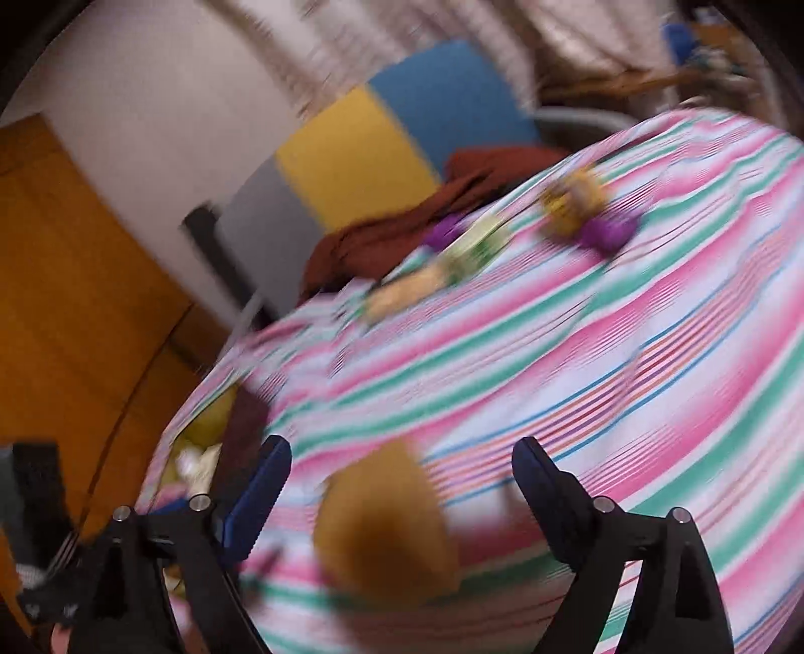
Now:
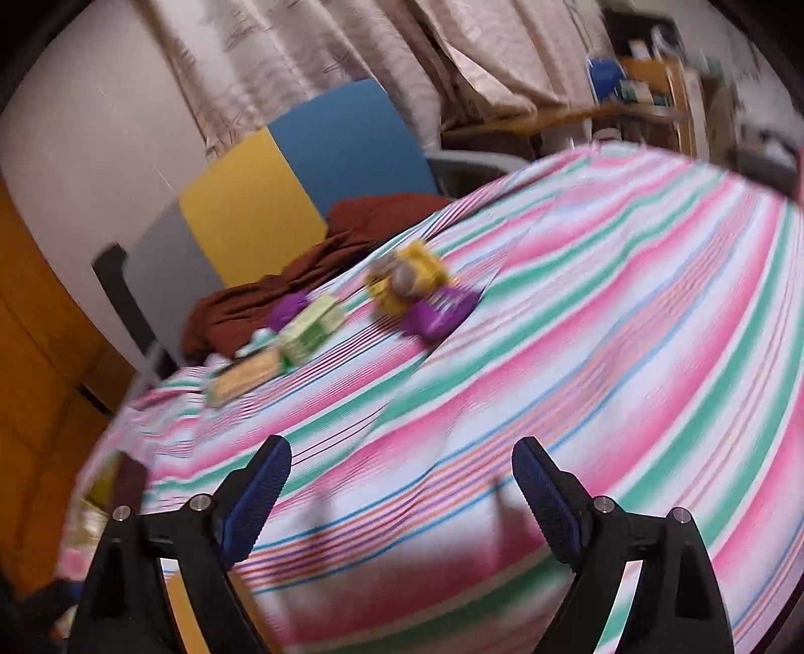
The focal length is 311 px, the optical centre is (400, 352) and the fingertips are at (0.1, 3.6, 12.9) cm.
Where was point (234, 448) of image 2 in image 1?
[396, 362]
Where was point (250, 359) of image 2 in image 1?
[412, 275]
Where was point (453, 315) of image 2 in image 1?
[623, 232]
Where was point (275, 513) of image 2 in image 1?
[475, 412]
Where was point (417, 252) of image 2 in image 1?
[582, 179]
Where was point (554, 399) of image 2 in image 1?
[717, 299]
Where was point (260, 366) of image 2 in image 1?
[426, 281]
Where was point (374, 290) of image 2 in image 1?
[550, 207]
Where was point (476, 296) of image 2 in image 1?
[634, 220]
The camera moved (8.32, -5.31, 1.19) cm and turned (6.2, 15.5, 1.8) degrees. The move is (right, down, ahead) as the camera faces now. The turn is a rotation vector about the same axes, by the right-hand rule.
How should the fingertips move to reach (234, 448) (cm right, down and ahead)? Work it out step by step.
In image 1: (396, 362)
Lens distortion: too large to triangulate
Estimated depth ≈ 24.8 cm
Right of the camera ≈ -15.3 cm
Down from the camera ≈ 8.9 cm
From the fingertips = (right, down, depth) - fingertips = (-15.3, 8.9, 24.8) - (0.1, 3.6, 12.9) = (-15.4, 5.3, 11.9) cm
Between the fingers? no
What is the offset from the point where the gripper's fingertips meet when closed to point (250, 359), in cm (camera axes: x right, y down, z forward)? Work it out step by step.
In image 1: (412, 275)
Lens distortion: too large to triangulate
Estimated depth ≈ 30.9 cm
Right of the camera ≈ -16.2 cm
Down from the camera ≈ 0.8 cm
From the fingertips = (right, down, depth) - fingertips = (-16.2, 0.8, 30.9) - (0.1, 3.6, 12.9) = (-16.3, -2.8, 18.0) cm
Between the fingers? no
